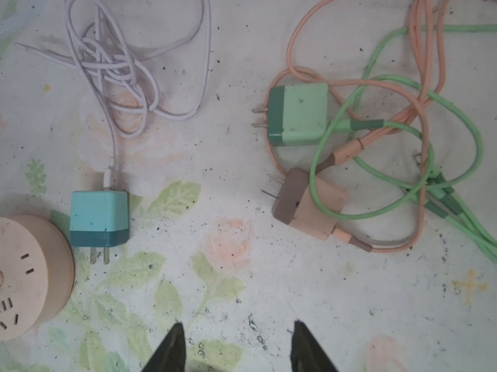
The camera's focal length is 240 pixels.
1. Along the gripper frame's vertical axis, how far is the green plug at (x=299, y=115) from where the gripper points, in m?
up 0.058 meters
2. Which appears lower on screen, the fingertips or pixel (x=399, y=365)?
pixel (x=399, y=365)
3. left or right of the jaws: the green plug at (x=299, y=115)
right
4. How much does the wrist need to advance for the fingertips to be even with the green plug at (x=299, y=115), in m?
approximately 0.125 meters
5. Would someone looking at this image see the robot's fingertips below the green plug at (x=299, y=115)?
yes
